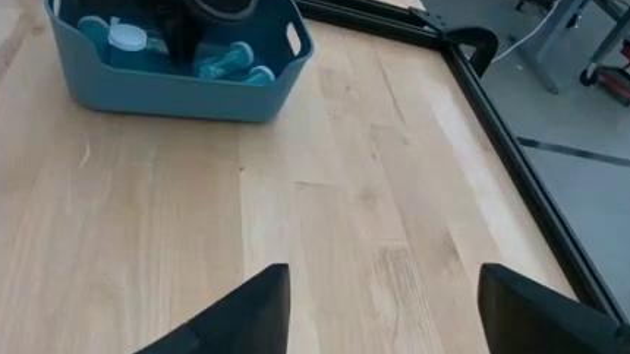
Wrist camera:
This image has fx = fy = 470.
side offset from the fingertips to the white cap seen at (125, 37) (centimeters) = left by 17.5
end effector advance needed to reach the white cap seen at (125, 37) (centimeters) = 28.9
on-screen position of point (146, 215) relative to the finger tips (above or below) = above
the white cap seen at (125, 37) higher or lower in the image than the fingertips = higher
